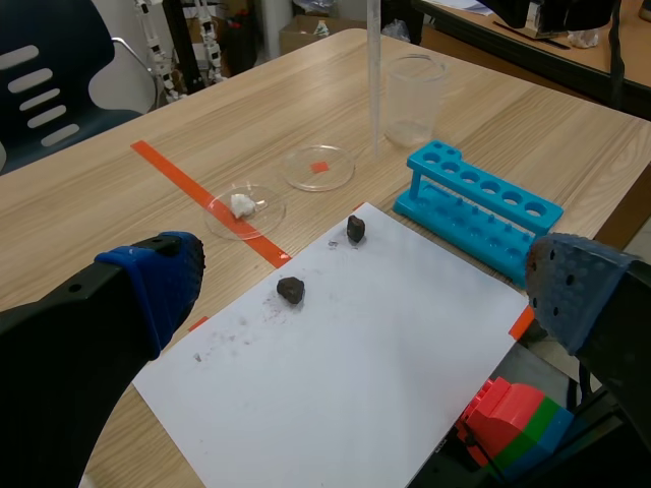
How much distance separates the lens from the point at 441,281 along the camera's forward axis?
0.396 m

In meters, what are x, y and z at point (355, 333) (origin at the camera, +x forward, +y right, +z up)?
(0.359, 0.024, -0.074)

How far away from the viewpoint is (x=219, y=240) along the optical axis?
438 millimetres

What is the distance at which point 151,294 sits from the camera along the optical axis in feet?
0.299

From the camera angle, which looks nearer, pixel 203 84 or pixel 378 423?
pixel 378 423

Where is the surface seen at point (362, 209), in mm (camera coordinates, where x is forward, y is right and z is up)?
(466, 39, 48)

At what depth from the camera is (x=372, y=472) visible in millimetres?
284

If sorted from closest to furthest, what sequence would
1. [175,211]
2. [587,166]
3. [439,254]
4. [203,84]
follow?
[439,254]
[175,211]
[587,166]
[203,84]

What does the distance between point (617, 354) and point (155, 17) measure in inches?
78.24

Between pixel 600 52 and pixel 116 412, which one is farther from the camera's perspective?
pixel 600 52

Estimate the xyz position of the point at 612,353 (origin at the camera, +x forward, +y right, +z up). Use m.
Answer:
(0.082, 0.059, -0.021)

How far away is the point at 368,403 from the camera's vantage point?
1.040ft

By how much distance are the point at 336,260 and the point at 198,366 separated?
0.546ft

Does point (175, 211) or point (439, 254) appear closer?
point (439, 254)

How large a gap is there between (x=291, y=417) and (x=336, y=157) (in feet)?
1.128

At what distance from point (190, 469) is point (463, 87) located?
0.655m

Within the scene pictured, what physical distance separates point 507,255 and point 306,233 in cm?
20.9

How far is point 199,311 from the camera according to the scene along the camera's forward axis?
37.7cm

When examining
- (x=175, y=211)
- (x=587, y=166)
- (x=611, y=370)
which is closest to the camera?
(x=611, y=370)

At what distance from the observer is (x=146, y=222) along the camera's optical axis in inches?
18.05

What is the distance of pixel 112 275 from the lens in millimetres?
80

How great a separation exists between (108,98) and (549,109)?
1683 mm

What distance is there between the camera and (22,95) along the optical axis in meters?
0.960
